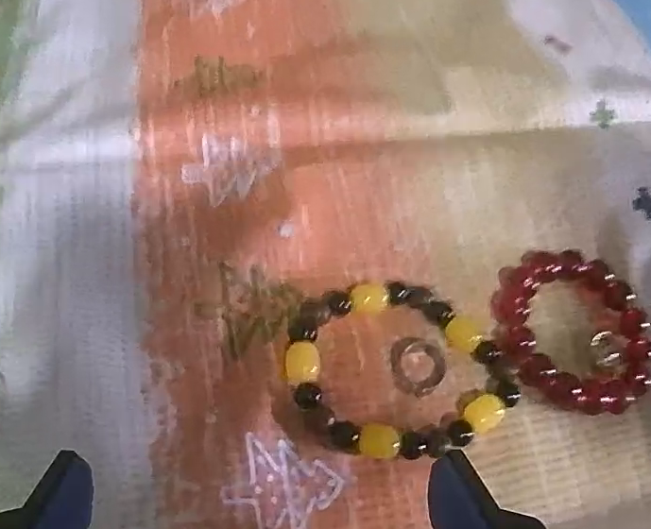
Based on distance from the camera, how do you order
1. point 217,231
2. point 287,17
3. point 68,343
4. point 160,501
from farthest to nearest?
point 287,17
point 217,231
point 68,343
point 160,501

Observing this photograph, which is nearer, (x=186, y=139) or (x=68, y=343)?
(x=68, y=343)

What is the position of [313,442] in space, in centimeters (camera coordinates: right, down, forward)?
(-0.3, 6.0, 18.9)

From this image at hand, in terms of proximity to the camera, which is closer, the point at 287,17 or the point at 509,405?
the point at 509,405

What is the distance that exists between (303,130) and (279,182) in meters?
0.03

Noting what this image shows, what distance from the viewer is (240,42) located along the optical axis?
0.29 m

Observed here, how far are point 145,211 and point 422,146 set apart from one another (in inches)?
4.88

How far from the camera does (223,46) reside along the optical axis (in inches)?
11.23

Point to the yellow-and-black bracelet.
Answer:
(303,361)

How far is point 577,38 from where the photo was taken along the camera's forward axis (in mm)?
310

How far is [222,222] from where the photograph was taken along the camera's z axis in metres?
0.23

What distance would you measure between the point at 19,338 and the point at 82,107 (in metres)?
0.12

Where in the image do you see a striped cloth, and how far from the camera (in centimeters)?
(212, 90), 26.7 centimeters

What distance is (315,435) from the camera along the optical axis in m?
0.19

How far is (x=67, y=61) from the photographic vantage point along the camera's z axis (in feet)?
0.90

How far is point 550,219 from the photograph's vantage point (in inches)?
9.58

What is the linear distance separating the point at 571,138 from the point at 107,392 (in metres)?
0.24

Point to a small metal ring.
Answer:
(407, 368)

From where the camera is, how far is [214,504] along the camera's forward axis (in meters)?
0.17

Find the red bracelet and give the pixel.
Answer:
(561, 389)

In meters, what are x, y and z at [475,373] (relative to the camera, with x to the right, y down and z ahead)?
(0.056, 0.039, 0.208)
